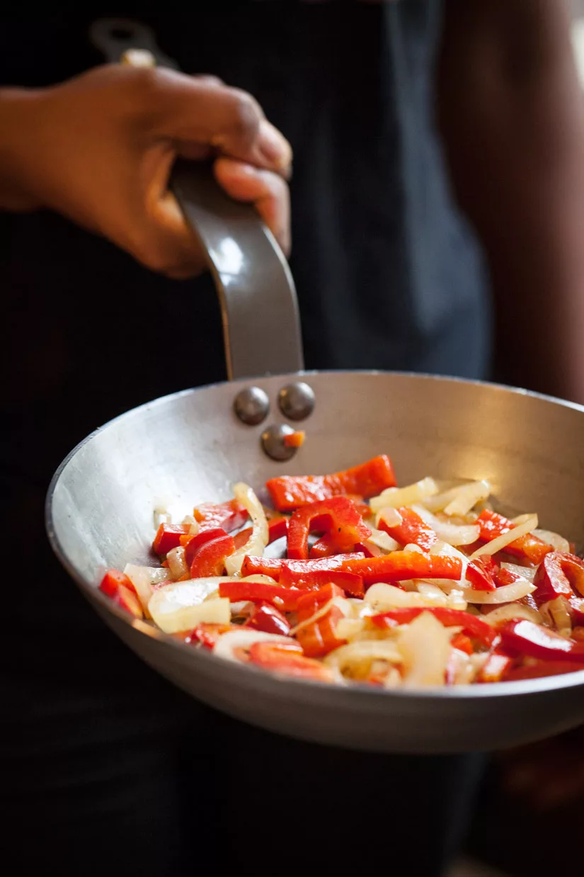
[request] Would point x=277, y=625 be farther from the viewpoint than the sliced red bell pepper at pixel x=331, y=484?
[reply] No.
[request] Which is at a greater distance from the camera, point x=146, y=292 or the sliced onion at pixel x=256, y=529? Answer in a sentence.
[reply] Checking point x=146, y=292 against the sliced onion at pixel x=256, y=529, the farther from the camera turns out to be point x=146, y=292.
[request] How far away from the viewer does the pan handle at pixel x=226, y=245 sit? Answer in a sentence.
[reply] From the viewpoint of this photo, the pan handle at pixel x=226, y=245 is 53.8 cm away.
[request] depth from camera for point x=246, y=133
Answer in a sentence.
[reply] The z-distance from the camera to point x=246, y=133 is 54.6 cm.
